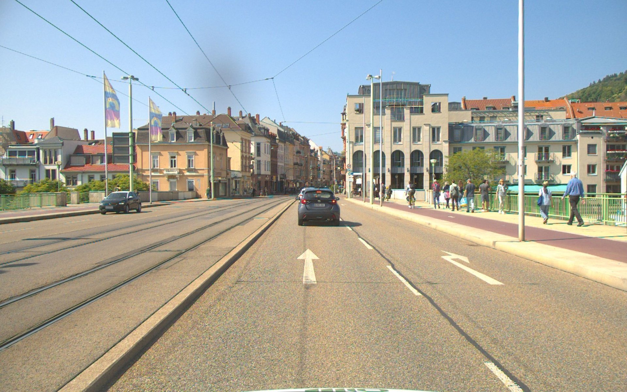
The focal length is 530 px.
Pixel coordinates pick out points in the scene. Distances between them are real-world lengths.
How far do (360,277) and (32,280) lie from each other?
532 centimetres

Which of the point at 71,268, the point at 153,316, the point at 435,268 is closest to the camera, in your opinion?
the point at 153,316

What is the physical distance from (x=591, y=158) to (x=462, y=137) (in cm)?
1826

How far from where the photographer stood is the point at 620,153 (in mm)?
76323

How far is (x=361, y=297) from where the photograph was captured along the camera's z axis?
7.47 meters

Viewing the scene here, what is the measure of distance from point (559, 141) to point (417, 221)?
6178 cm

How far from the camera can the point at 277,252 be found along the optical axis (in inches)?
502

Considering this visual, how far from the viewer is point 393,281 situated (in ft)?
28.6

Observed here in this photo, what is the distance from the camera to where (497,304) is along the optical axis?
279 inches

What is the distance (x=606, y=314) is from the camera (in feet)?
21.5

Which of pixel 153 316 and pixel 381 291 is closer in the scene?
pixel 153 316

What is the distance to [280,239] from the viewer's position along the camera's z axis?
1574cm

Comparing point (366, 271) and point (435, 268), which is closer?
point (366, 271)

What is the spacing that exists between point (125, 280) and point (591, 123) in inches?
3231

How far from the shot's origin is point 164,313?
5996mm

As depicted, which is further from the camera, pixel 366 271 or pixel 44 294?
pixel 366 271

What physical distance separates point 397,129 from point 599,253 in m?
69.1

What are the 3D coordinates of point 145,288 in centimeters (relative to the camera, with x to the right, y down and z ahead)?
(-246, 129, 749)

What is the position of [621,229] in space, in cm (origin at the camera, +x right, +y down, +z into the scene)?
(910, 105, 1583)

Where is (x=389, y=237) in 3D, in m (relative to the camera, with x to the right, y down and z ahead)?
(2.24, 1.36, 16.65)

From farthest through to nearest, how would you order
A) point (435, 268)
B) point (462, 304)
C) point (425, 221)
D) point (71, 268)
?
point (425, 221)
point (435, 268)
point (71, 268)
point (462, 304)

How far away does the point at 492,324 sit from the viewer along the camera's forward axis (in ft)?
19.9

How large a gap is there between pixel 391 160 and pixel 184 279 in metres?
71.8
